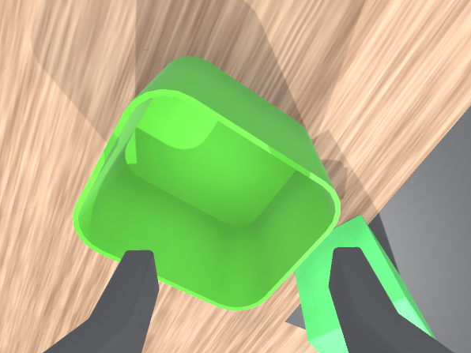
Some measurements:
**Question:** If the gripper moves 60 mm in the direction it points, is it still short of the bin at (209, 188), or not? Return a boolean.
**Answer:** true

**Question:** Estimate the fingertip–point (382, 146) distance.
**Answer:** Roughly 132 mm.

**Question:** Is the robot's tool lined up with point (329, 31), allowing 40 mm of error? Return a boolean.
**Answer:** false

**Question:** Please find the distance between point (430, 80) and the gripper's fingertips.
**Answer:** Approximately 150 mm.

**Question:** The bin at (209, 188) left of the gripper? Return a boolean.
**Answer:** true

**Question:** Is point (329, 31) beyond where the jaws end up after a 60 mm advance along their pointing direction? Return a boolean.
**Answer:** true

